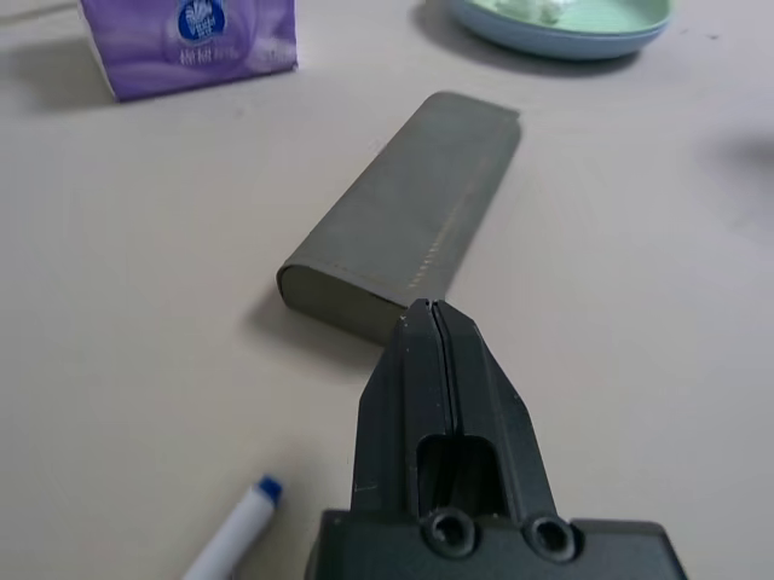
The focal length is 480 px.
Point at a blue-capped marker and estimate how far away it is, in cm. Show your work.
Location: (248, 520)
Endpoints: (223, 524), (250, 544)
Size in the image = √((250 - 223)² + (544 - 524)²) = 34 px
Physical size ≈ 1.0 cm
Depth = focal length × physical size / size in the image = 480 × 1.0 / 34 = 14.1 cm
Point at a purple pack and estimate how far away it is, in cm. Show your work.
Location: (160, 47)
Endpoints: (97, 50), (295, 50)
Size in the image = 295 - 97 = 198 px
Physical size ≈ 11.9 cm
Depth = focal length × physical size / size in the image = 480 × 11.9 / 198 = 28.8 cm
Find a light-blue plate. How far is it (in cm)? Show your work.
Location: (558, 29)
Endpoints: (471, 30), (663, 30)
Size in the image = 663 - 471 = 192 px
Physical size ≈ 15.1 cm
Depth = focal length × physical size / size in the image = 480 × 15.1 / 192 = 37.8 cm
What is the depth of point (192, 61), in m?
0.29
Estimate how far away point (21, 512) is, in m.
0.14
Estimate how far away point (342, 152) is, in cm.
27.3
